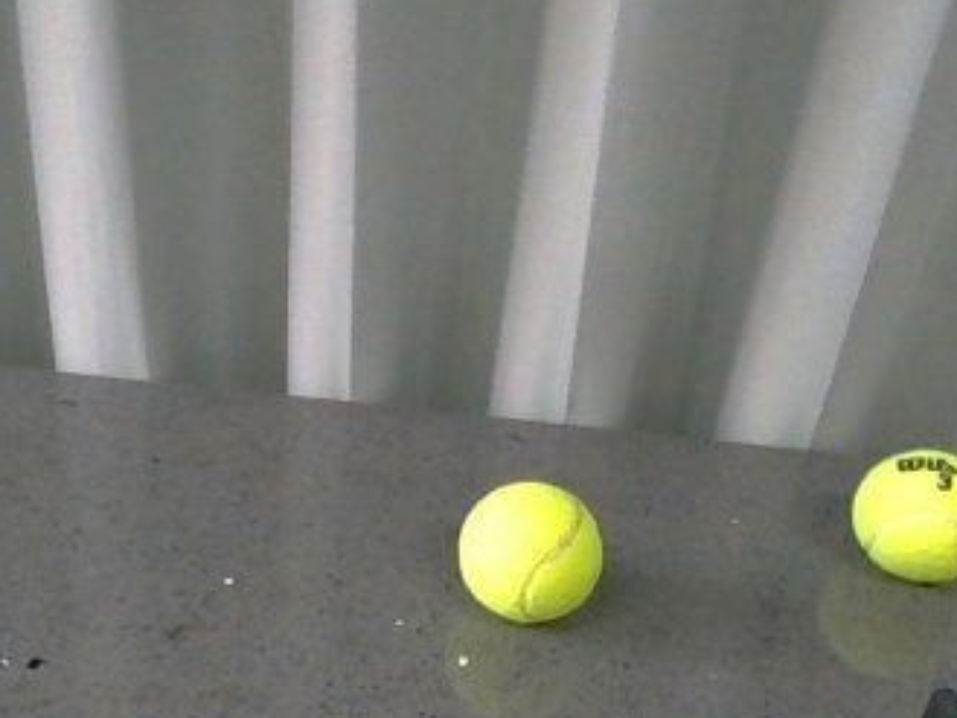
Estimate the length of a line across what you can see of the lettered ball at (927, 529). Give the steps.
Actual size ≈ 6.9 cm
Endpoints: (927, 449), (927, 582)
Size in pixels = 582 - 449 = 133 px
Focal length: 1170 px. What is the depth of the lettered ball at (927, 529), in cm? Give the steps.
Distance from the camera = focal length * actual size / size in pixels = 1170 * 6.9 / 133 = 60.7 cm
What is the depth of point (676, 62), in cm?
61.1
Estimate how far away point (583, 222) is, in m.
0.660
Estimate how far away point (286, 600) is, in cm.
56.2
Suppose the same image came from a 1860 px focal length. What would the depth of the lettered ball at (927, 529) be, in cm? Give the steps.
Distance from the camera = focal length * actual size / size in pixels = 1860 * 6.9 / 133 = 96.5 cm
